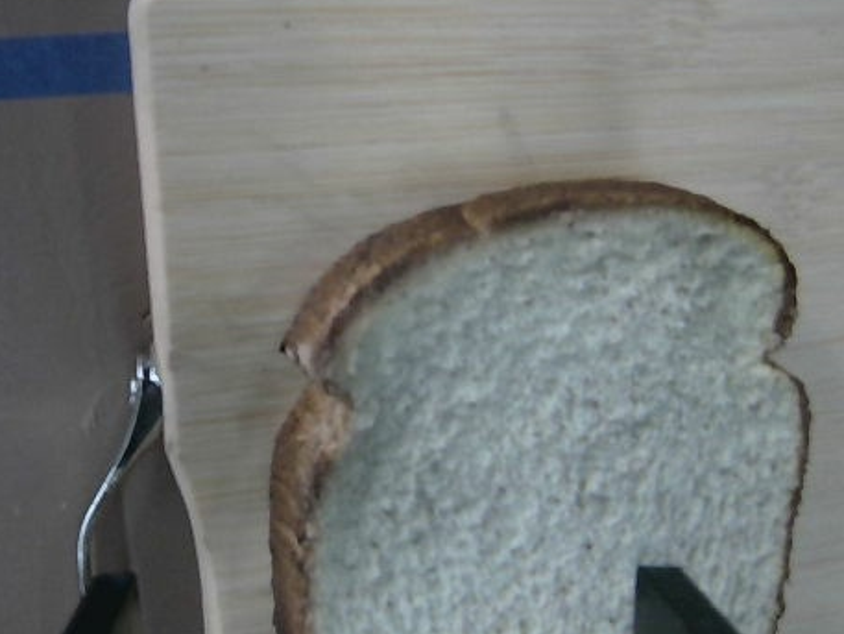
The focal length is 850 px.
For the fingers to line up with the bread at (545, 407), the hand should shift 2.9 centimetres right.
For pointing at the bread at (545, 407), the required shift in the wrist image is up.
